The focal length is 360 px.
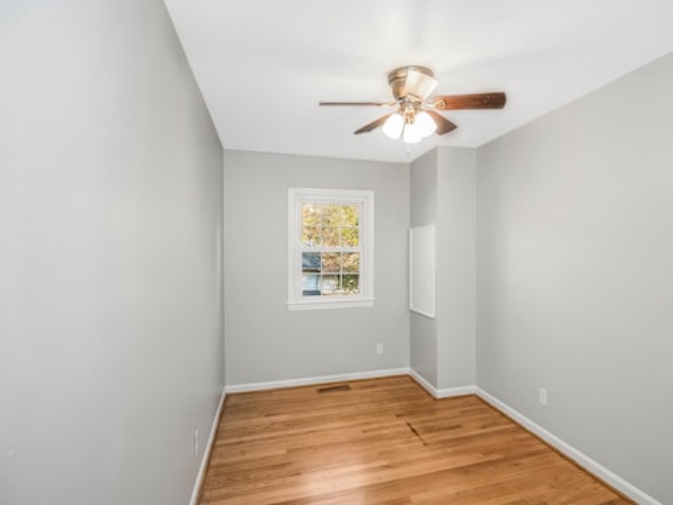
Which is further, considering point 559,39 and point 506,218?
point 506,218

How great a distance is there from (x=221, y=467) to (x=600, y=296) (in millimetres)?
2882

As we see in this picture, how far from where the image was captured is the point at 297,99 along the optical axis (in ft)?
8.66

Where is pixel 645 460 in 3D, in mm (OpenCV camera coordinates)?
(1830, 1231, 1897)

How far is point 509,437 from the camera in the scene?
2.77m

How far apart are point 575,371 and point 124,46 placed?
10.1ft

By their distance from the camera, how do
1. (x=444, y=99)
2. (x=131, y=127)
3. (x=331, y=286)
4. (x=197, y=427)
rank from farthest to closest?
1. (x=331, y=286)
2. (x=197, y=427)
3. (x=444, y=99)
4. (x=131, y=127)

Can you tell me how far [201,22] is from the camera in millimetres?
1819

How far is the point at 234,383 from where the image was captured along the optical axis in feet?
13.1

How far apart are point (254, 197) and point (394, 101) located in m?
2.10

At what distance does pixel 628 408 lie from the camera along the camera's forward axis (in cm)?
201

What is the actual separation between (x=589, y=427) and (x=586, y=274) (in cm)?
106

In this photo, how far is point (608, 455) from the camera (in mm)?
2130

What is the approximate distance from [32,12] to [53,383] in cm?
72

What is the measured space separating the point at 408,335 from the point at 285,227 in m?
1.95

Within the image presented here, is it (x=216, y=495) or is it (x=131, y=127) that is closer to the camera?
(x=131, y=127)

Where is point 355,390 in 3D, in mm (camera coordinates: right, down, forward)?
(234, 1507, 3915)

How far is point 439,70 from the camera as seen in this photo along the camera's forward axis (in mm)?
2119

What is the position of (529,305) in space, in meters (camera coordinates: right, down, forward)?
(1.67, 0.46, 2.91)

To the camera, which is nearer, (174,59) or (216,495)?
(174,59)

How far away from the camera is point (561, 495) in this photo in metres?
2.06

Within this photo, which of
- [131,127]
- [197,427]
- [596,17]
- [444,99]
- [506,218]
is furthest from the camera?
[506,218]

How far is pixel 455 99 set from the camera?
6.55 feet
